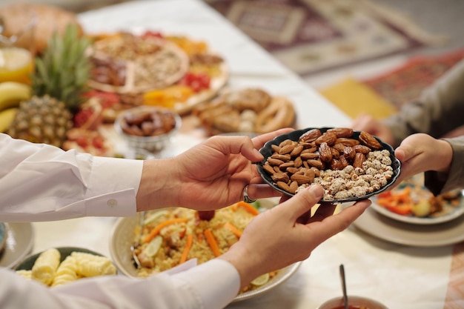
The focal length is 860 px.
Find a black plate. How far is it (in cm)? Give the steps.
Location: (322, 130)
Edge pixels: (260, 152), (399, 171)
Apparent size = sqrt((399 - 260)^2 + (171 - 152)^2) = 140 px
Actual size ≈ 21.7 cm
Depth = focal length * actual size / apparent size = 860 * 21.7 / 140 = 133.3 cm
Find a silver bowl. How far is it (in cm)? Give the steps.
Location: (148, 139)
Edge pixels: (115, 129), (177, 132)
Apparent size = sqrt((177 - 115)^2 + (132 - 129)^2) = 62 px
Actual size ≈ 12.1 cm
Depth = focal length * actual size / apparent size = 860 * 12.1 / 62 = 167.8 cm
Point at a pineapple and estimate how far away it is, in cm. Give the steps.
Location: (55, 90)
Edge pixels: (34, 141), (77, 29)
Apparent size = sqrt((77 - 34)^2 + (141 - 29)^2) = 120 px
Actual size ≈ 25.2 cm
Depth = focal length * actual size / apparent size = 860 * 25.2 / 120 = 180.6 cm
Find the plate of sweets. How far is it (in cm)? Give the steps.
Location: (155, 70)
Edge pixels: (93, 65), (227, 75)
Apparent size = sqrt((227 - 93)^2 + (75 - 65)^2) = 134 px
Actual size ≈ 31.5 cm
Depth = focal length * actual size / apparent size = 860 * 31.5 / 134 = 202.2 cm
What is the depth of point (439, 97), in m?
1.83
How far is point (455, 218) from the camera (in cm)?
148.1
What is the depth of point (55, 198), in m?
1.32
